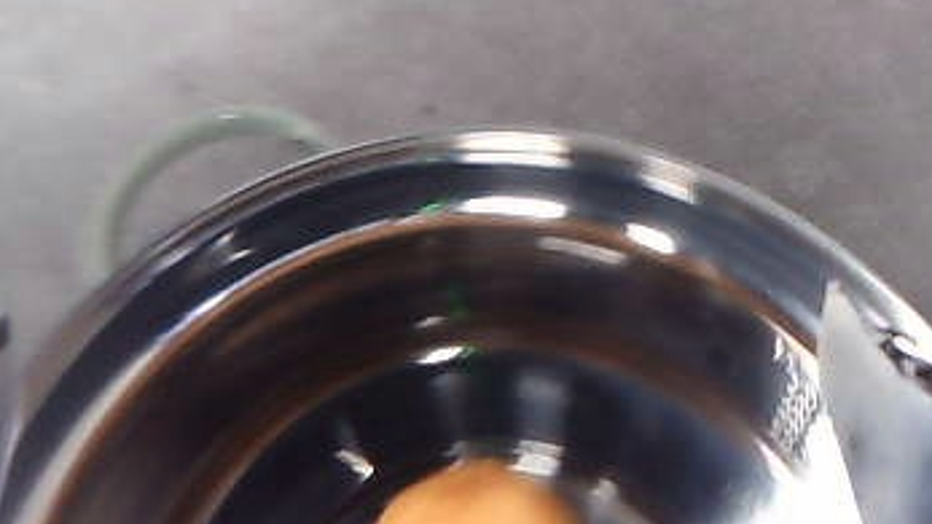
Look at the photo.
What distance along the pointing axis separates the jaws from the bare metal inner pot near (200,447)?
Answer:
~14.0 centimeters.
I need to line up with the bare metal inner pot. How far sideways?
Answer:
5.7 centimeters left.
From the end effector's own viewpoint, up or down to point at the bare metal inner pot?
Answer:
Down.
